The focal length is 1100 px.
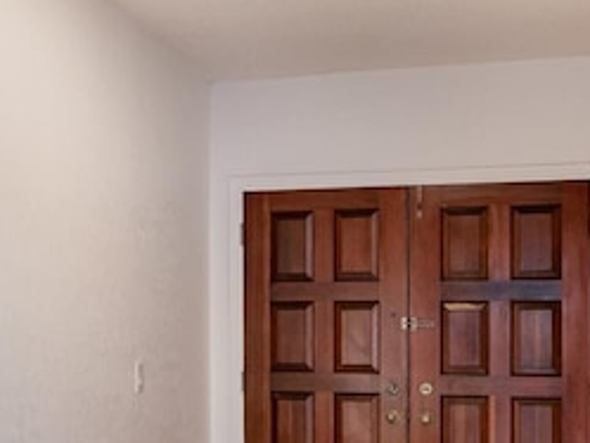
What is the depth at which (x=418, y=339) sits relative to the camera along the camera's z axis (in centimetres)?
526

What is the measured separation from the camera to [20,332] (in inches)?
132

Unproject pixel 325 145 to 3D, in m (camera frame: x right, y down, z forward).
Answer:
(0.14, -0.36, 5.43)

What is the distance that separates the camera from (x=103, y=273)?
4.07 meters

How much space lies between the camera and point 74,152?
3.86 m

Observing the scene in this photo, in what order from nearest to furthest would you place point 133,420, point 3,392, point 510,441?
point 3,392 < point 133,420 < point 510,441

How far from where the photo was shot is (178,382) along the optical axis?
16.1ft

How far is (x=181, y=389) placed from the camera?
4.95 m

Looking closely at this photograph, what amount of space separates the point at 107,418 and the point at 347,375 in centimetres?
159

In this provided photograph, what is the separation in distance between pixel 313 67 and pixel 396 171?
63 centimetres

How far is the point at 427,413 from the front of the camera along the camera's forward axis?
5.22m

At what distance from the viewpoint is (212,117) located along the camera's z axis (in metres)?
5.54

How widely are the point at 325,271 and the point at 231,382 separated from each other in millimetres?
723

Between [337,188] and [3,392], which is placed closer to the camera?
[3,392]

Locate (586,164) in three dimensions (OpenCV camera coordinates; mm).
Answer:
(1292, -243, 5219)

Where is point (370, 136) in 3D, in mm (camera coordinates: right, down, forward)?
(349, -398, 5393)

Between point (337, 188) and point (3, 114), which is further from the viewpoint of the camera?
point (337, 188)

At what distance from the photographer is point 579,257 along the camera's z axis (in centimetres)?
519

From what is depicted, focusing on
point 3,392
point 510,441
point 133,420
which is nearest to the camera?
point 3,392

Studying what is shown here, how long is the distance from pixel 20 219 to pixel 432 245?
7.92 ft

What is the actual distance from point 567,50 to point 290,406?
205 cm

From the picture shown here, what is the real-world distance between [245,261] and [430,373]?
1.04 m

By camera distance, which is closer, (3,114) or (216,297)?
(3,114)
